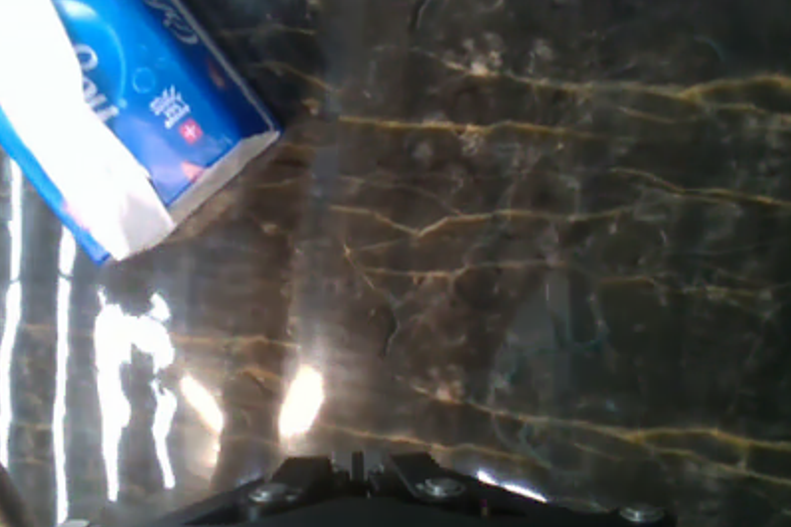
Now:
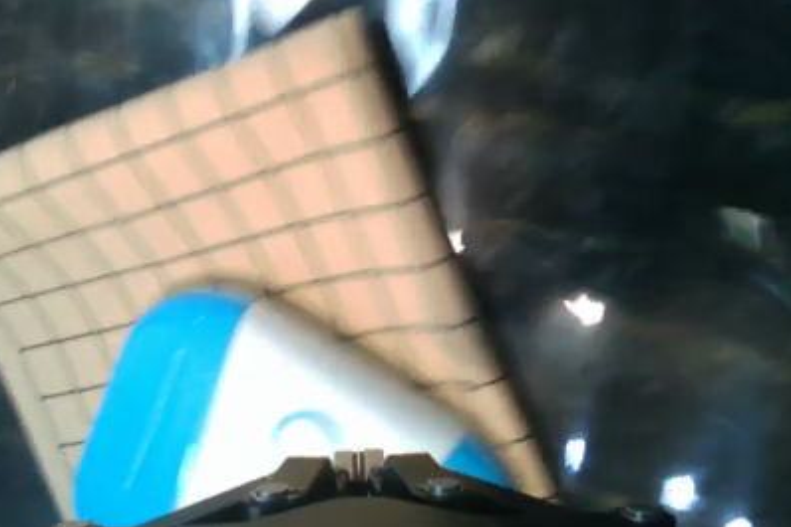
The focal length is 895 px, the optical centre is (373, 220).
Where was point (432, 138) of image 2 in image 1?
out of view
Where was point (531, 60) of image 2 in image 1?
out of view
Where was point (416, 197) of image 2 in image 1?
out of view
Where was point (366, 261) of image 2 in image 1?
out of view
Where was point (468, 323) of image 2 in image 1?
out of view
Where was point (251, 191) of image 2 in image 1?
out of view
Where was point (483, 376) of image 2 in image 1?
out of view
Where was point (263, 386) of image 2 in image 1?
out of view
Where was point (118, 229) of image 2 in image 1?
out of view
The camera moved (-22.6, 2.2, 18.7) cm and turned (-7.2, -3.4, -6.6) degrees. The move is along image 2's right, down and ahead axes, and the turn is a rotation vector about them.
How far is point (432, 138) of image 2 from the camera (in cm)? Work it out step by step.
Same point in image 1: out of view, so can't triangulate
Depth by eye: about 31.4 cm
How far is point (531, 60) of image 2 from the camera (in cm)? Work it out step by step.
Same point in image 1: out of view, so can't triangulate
Depth by eye: about 29.5 cm
